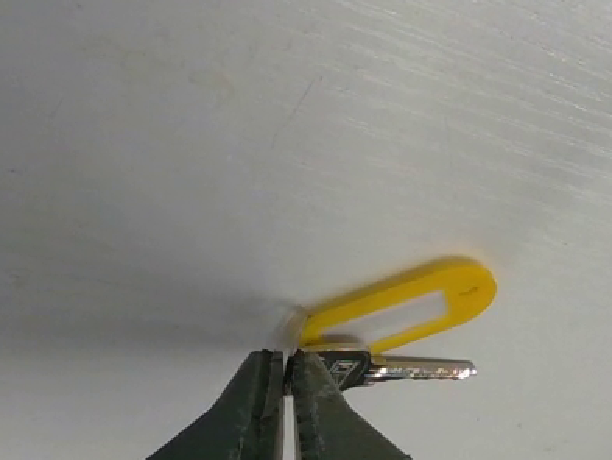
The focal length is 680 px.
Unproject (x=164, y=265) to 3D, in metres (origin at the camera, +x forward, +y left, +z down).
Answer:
(0.139, 0.029, 0.007)

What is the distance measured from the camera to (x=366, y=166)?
0.13 m

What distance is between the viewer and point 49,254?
0.434 ft

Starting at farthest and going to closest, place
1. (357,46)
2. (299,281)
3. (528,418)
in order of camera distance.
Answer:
(528,418) > (299,281) > (357,46)

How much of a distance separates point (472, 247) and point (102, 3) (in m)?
0.09

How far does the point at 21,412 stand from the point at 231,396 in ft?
0.26

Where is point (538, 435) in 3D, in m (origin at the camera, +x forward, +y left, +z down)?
(0.208, -0.073, 0.064)

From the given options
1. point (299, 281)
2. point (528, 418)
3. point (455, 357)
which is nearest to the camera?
point (299, 281)

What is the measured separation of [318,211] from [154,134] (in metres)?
0.04

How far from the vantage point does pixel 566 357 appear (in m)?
0.18

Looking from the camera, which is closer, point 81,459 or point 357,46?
point 357,46

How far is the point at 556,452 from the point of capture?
0.711 ft

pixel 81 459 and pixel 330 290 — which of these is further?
pixel 81 459

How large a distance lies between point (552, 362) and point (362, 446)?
0.11m

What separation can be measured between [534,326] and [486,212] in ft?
0.14

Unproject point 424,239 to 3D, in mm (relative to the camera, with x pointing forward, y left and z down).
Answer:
(145, -25, 2)

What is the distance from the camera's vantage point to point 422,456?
204 millimetres

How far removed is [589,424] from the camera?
20.8 centimetres

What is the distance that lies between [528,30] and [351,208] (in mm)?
45

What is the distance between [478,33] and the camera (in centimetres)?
11.7

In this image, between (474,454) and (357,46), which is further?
(474,454)

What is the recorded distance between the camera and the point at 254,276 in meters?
0.14

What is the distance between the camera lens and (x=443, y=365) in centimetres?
17.4
